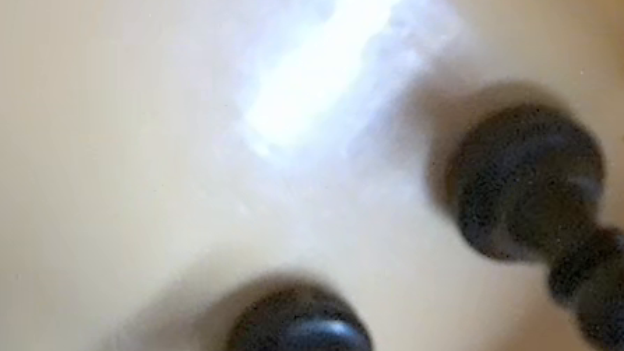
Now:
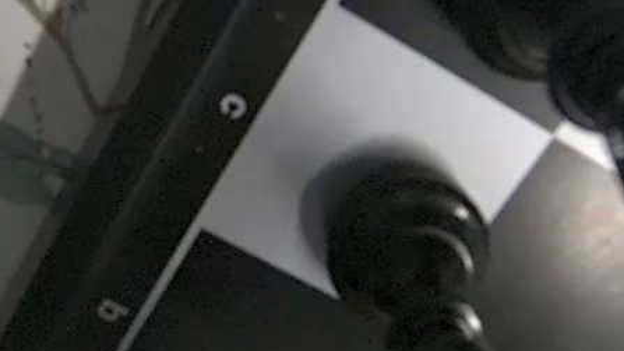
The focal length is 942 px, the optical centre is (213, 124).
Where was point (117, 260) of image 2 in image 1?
moved
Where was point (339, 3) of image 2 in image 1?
moved
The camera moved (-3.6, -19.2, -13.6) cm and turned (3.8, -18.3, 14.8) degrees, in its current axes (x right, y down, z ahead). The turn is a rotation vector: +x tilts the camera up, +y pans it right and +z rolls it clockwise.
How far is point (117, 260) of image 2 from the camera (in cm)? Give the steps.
Same point in image 1: it moved, so can't triangulate
Depth ≈ 12.1 cm
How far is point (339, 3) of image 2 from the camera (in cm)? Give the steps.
Same point in image 1: it moved, so can't triangulate
Depth ≈ 10.8 cm
